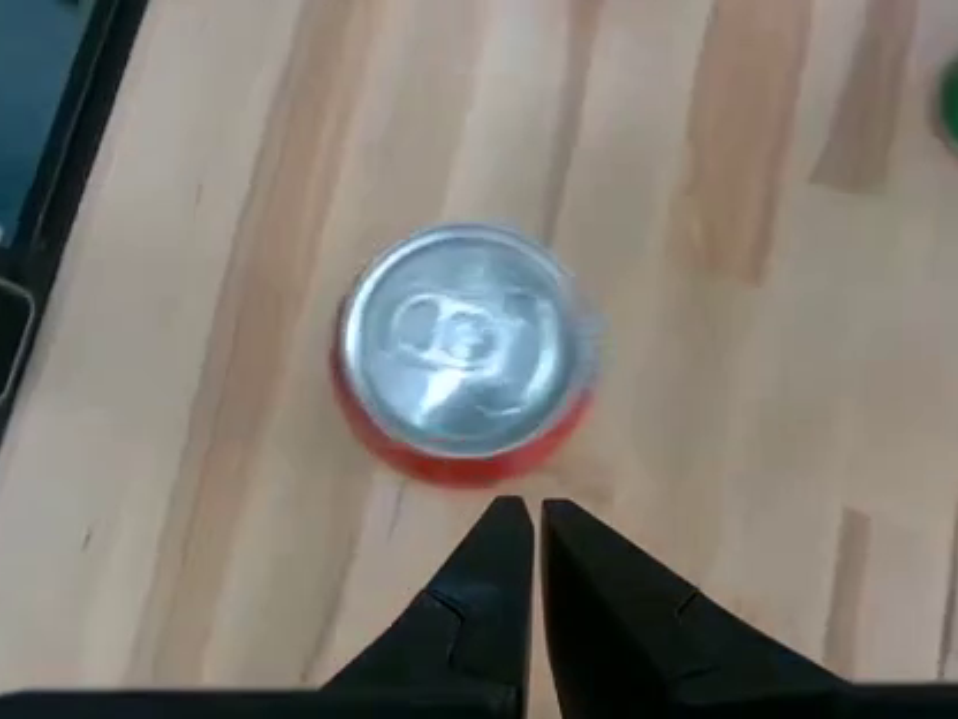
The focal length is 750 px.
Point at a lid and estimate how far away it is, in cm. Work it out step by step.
Pixel: (466, 356)
Edges: (345, 376), (574, 307)
Size in pixels = sqrt((574 - 345)^2 + (376 - 307)^2) = 239 px
True size: about 5.4 cm
Depth = focal length * true size / size in pixels = 750 * 5.4 / 239 = 16.9 cm
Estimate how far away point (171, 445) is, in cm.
28.2
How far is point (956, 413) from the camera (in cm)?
29.2
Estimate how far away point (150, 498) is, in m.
0.28
